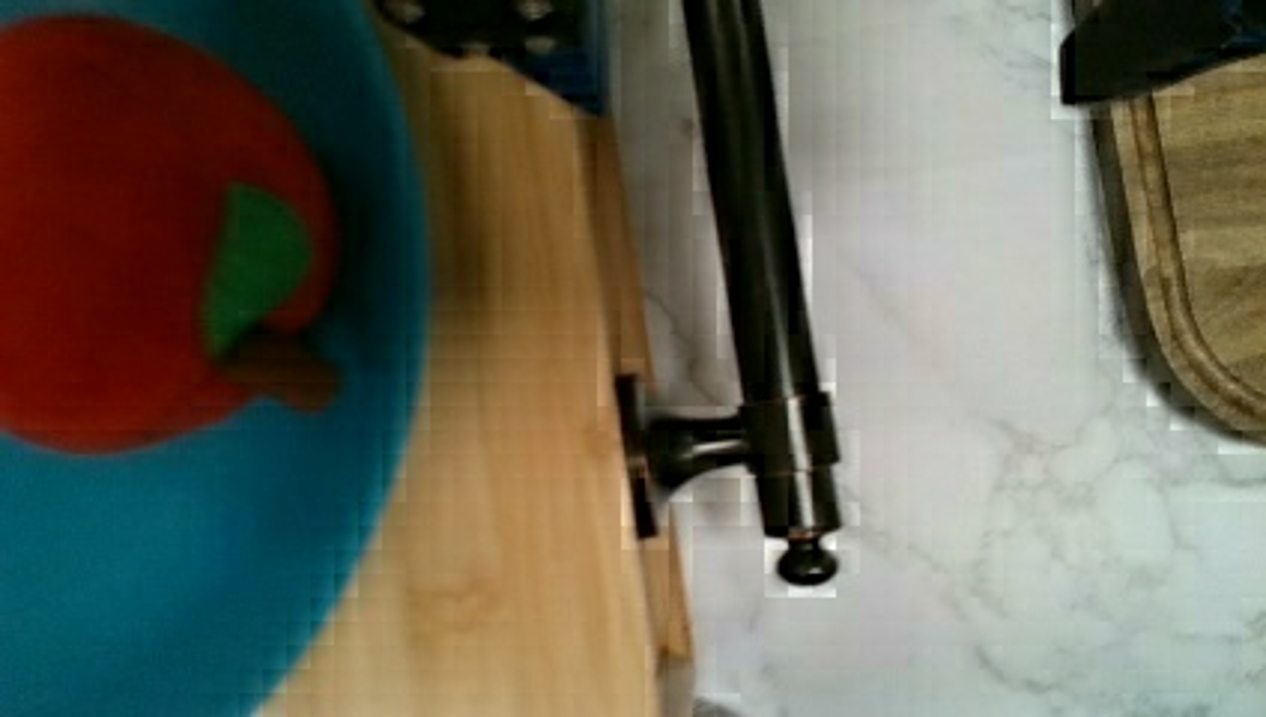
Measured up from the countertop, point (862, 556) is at zero millimetres.
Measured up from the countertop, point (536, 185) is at one hundred thirty millimetres.
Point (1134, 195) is sixteen millimetres above the countertop.
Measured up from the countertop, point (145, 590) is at one hundred thirty-seven millimetres.
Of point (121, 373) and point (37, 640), point (121, 373) is higher.
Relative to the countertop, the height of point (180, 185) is two hundred millimetres.
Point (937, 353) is zero millimetres above the countertop.
